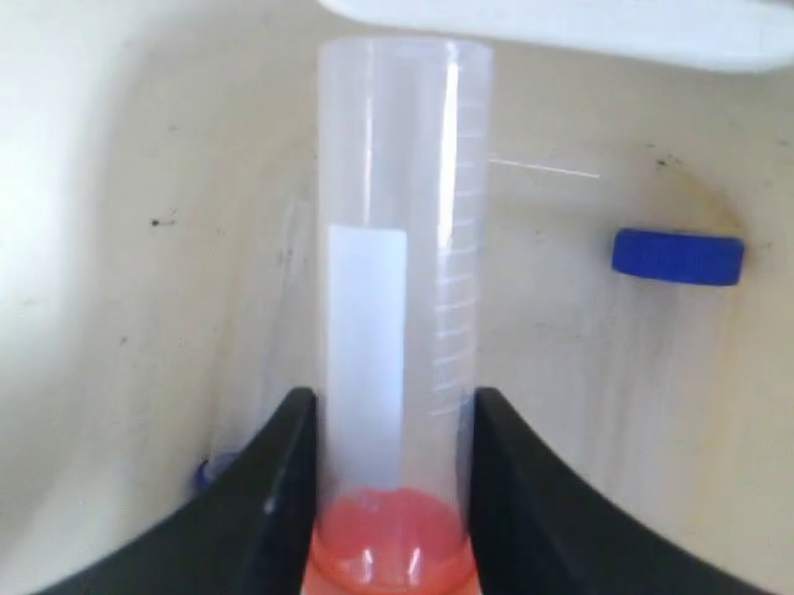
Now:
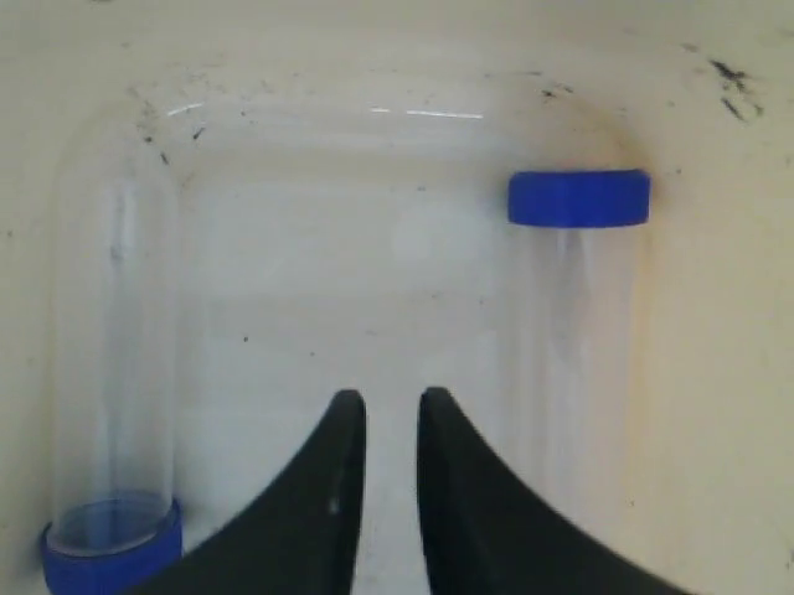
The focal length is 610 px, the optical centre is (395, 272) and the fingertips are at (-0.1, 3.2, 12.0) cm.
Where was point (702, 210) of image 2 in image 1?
[787, 280]
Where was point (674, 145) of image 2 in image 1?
[767, 221]
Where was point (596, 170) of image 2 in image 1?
[695, 234]
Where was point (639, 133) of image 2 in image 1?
[738, 206]
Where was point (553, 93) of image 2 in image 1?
[666, 163]
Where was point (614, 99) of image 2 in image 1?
[720, 175]
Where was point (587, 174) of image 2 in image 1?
[688, 237]
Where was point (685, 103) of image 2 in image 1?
[782, 187]
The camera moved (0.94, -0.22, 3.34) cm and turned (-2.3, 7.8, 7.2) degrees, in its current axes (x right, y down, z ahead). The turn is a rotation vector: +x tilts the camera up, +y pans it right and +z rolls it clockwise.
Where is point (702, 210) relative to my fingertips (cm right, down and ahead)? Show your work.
Same point in image 1: (787, 280)
Lens distortion: small, but the shift is too small to rely on once the turn is undone
Depth: about 13.6 cm
Right of the camera = (x - centre x) * depth / focal length = (702 - 395) * 13.6 / 610 = 6.8 cm
Down from the camera = (y - centre y) * depth / focal length = (210 - 272) * 13.6 / 610 = -1.4 cm
From the fingertips = (right, down, depth) - fingertips = (6.8, -1.4, 13.6) - (-0.1, 3.2, 12.0) = (6.9, -4.6, 1.6) cm
Between the fingers? no
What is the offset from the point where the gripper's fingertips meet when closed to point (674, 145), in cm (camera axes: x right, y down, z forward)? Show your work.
Same point in image 1: (767, 221)
Lens distortion: small
With the camera's turn undone = (767, 221) rotated by (2.3, -7.8, -7.2) degrees = (653, 162)
Shift in x = 653 - 674 = -21 px
Pixels from centre = 653 - 395 = 258 px
Depth = (focal length * move right - pixels from centre * move ahead) / shift = (610 * 0.94 - 258 * 3.34) / (-21) = (573.4 - 861.72) / (-21) = -288.32 / (-21) = 13.7 cm
Right of the camera = (x - centre x) * depth / focal length = (674 - 395) * 13.7 / 610 = 6.3 cm
Down from the camera = (y - centre y) * depth / focal length = (145 - 272) * 13.7 / 610 = -2.9 cm
From the fingertips = (right, down, depth) - fingertips = (6.3, -2.9, 13.7) - (-0.1, 3.2, 12.0) = (6.4, -6.1, 1.7) cm
Between the fingers? no
